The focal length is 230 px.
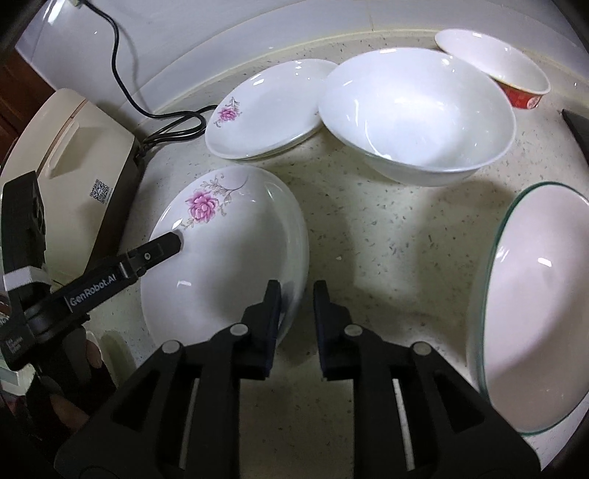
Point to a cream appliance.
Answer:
[74, 166]

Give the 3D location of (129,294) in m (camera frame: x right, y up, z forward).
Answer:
(-0.191, -0.070, 0.200)

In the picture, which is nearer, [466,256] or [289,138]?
[466,256]

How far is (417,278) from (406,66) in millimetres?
139

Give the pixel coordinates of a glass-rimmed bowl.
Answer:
(534, 314)

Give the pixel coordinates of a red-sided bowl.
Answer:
(516, 74)

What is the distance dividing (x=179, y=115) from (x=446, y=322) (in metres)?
0.400

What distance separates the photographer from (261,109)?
22.2 cm

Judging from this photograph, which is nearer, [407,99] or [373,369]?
[373,369]

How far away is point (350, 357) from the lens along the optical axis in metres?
0.068

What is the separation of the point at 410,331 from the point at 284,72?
0.266 metres

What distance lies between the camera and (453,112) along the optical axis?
11.2 cm

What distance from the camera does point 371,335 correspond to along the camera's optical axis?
73 millimetres

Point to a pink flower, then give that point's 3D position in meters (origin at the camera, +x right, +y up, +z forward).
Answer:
(203, 207), at (-0.075, 0.021, 0.172)

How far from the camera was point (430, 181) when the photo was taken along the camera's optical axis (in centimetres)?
9.1

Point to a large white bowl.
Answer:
[415, 111]

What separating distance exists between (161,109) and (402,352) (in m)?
0.416

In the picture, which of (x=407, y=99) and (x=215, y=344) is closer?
(x=215, y=344)

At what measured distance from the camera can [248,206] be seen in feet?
0.539

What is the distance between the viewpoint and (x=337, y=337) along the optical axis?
0.076 metres

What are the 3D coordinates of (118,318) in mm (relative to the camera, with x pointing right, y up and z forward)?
(-214, -103, 197)

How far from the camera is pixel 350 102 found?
12.0 cm
